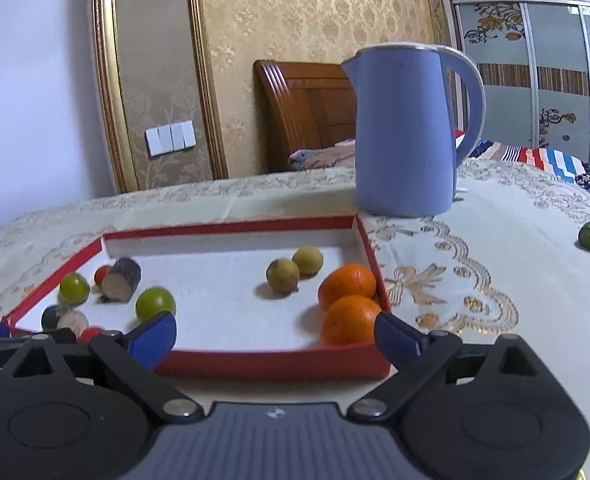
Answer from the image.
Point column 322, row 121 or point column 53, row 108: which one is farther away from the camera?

point column 322, row 121

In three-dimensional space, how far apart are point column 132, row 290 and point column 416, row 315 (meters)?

0.254 m

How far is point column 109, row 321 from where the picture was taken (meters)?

0.253 m

